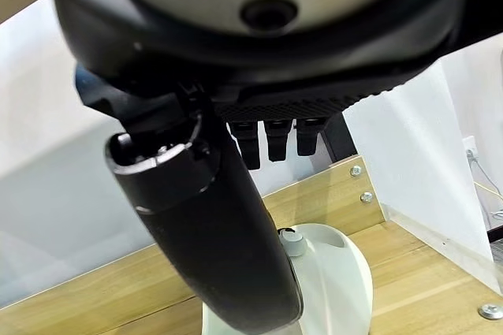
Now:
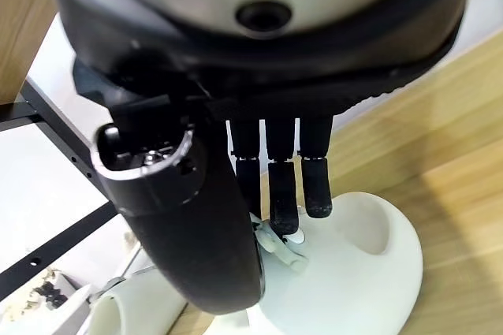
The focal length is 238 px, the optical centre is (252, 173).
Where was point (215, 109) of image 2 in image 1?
on the gripper
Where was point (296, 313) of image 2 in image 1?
out of view
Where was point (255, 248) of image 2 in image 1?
on the gripper
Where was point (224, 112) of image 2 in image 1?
on the gripper
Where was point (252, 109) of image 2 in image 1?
on the gripper
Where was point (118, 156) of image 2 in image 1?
on the gripper
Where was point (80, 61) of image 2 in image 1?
on the gripper
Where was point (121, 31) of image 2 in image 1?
on the gripper
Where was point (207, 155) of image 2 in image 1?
on the gripper
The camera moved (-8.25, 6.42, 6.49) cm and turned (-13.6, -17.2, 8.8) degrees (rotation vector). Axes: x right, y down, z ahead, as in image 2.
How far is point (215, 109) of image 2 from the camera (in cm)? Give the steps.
Match in image 1: it moves with the camera, so can't triangulate
Depth by eye ~ 6.1 cm
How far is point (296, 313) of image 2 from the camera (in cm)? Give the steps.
Match in image 1: out of view, so can't triangulate
Depth by eye ~ 11.1 cm
